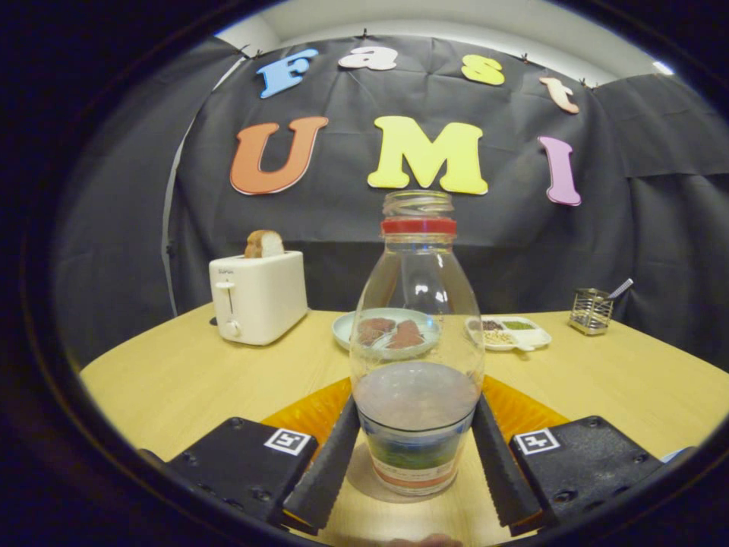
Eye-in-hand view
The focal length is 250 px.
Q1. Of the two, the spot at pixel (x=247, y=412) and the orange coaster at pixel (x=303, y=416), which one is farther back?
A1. spot at pixel (x=247, y=412)

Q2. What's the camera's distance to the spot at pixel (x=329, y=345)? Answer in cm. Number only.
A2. 40.8

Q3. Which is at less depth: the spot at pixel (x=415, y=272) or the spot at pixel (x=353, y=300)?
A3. spot at pixel (x=415, y=272)

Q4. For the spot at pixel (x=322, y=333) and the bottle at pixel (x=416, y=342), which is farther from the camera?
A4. spot at pixel (x=322, y=333)

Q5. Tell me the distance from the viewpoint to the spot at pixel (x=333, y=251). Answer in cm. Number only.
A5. 63.6

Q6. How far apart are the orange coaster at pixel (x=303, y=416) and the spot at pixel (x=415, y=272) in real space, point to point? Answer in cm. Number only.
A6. 8.9

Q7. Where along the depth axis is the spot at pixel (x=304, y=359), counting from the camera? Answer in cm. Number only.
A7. 35.0

